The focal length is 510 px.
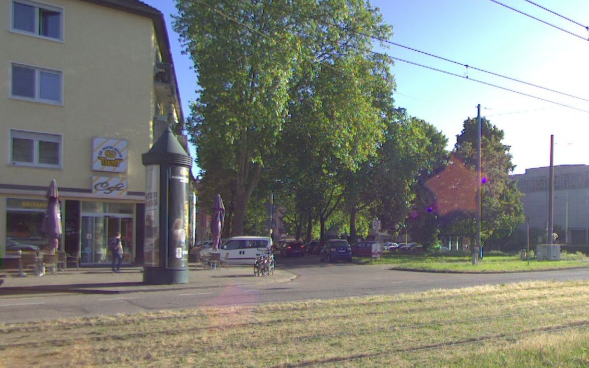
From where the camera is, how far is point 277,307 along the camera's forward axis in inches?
375

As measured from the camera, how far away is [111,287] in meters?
15.3

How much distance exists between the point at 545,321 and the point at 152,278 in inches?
527

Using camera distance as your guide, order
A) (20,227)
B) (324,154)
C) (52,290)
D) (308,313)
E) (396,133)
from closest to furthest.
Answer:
(308,313) < (52,290) < (20,227) < (324,154) < (396,133)

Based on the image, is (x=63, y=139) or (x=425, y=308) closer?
(x=425, y=308)

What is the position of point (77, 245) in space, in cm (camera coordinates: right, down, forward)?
(-1023, 288, 2627)

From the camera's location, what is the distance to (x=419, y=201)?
5401cm

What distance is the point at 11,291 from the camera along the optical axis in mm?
14579

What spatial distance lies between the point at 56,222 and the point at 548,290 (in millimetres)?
19848

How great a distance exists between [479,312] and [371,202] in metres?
49.5

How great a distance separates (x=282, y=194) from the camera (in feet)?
199

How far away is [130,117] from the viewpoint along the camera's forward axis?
27.6 metres

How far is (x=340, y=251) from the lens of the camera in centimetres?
3656

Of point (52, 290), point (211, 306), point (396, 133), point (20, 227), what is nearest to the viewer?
point (211, 306)

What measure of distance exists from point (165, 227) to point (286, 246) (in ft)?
110

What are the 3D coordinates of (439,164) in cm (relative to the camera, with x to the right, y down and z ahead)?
(1820, -237, 6281)

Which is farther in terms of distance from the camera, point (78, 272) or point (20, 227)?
point (20, 227)

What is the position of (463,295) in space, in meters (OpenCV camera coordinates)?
(3.85, 2.43, 11.17)

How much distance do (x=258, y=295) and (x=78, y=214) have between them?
17167 mm

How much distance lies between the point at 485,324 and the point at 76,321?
20.2ft

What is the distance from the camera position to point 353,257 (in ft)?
119

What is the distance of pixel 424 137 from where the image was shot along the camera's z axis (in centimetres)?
5459
